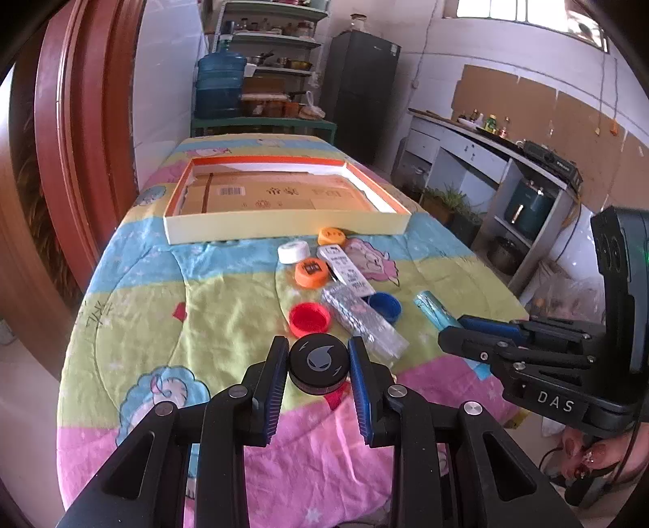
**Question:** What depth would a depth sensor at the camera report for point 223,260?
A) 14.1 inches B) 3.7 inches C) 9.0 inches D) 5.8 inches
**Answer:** C

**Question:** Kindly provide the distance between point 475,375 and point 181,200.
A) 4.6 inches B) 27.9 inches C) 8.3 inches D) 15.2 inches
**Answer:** D

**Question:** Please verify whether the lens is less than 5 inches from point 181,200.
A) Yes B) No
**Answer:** B

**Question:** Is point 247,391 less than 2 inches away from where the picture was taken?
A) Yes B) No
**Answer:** B

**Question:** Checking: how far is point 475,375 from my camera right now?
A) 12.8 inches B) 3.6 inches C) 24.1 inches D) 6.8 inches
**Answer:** D

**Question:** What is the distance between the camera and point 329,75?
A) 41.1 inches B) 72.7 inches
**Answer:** B

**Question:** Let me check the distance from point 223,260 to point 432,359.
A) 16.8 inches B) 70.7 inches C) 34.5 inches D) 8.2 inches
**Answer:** D

